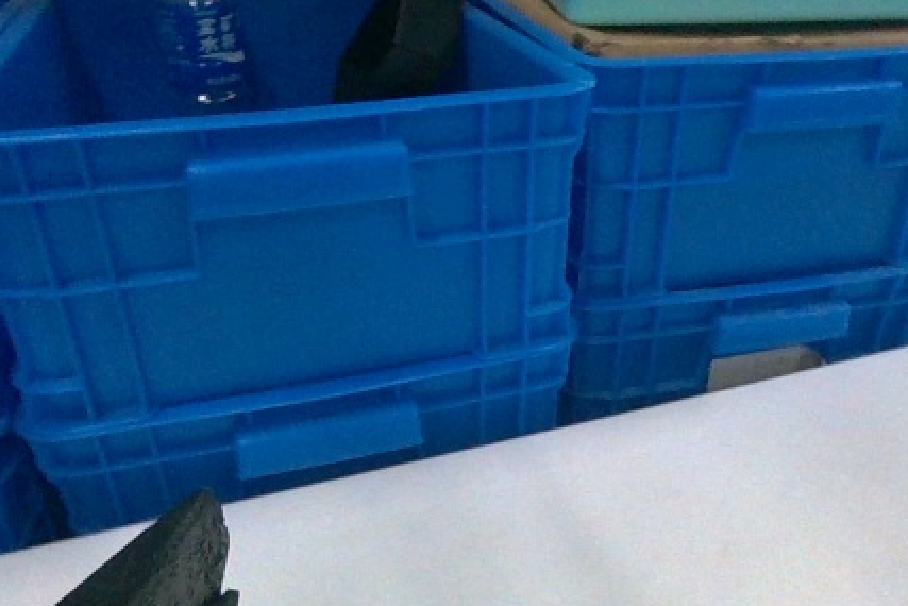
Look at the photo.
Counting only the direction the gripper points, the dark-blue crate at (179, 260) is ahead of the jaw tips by 302 mm.
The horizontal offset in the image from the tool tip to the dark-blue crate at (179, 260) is 169 mm to the left.
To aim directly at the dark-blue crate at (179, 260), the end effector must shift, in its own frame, down.
